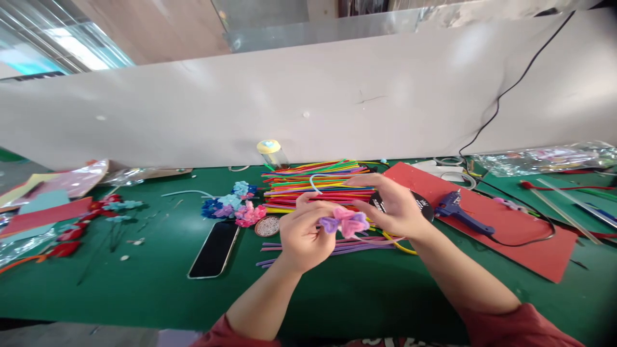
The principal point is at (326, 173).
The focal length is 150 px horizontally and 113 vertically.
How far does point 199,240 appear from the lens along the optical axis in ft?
1.300

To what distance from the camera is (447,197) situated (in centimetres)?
38.7

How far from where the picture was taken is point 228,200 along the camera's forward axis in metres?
0.416

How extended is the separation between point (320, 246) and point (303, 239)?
2.1cm

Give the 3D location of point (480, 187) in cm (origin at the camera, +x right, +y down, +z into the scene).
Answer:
(44.6, 5.4, 43.6)

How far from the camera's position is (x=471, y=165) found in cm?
50.3

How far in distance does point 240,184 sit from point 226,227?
0.159 meters

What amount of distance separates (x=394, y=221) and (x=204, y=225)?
0.526m

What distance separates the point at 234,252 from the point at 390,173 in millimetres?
517

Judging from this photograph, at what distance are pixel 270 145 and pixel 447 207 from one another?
0.520 m

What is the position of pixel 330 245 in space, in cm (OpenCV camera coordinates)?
(0.4, 9.9, 15.6)

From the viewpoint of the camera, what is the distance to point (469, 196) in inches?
15.89

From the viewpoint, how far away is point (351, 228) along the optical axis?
13.5cm

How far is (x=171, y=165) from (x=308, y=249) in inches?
34.22

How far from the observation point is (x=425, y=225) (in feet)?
0.585

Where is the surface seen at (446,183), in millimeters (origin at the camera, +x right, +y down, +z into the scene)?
(352, 39, 441)

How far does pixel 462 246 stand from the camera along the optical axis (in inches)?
13.13

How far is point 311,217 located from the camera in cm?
14.6
